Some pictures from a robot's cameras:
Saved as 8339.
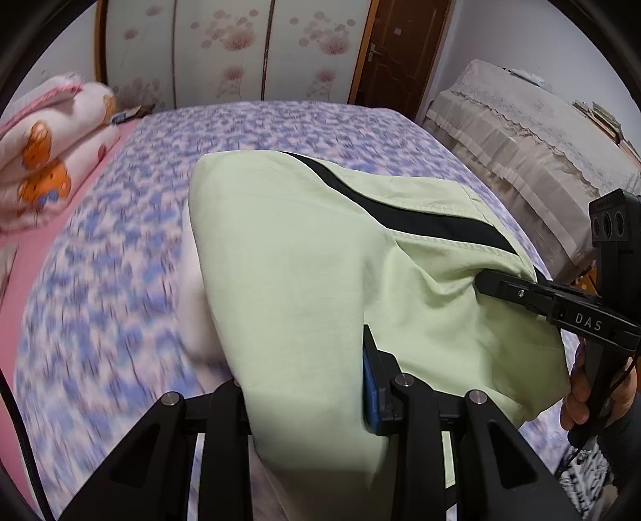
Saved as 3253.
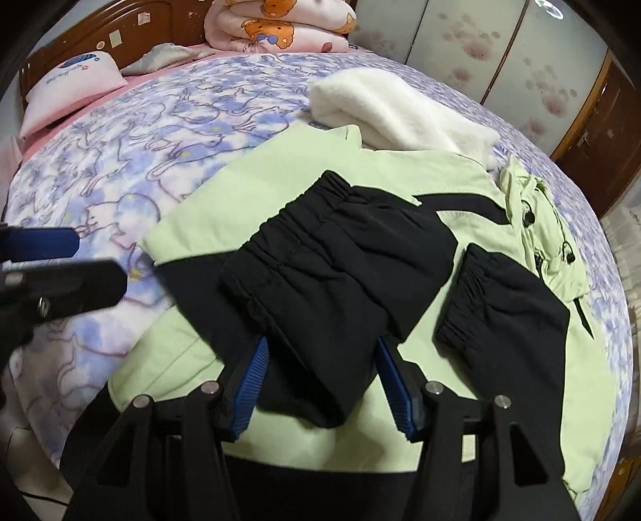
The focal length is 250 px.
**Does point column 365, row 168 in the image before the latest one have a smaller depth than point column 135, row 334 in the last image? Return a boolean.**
false

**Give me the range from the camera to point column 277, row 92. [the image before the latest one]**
151 centimeters

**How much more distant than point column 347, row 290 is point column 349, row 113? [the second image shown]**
16 centimeters

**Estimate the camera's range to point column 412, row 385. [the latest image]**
8 centimeters

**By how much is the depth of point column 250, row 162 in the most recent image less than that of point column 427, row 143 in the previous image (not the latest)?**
76 centimeters

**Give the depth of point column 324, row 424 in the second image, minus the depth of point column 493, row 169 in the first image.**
-96 centimeters

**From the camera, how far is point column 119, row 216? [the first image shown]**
46 centimeters

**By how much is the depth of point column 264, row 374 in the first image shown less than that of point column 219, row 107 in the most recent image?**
20 centimeters

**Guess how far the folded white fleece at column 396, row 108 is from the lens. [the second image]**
26 centimeters

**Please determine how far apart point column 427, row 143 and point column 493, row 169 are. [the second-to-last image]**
52 centimeters

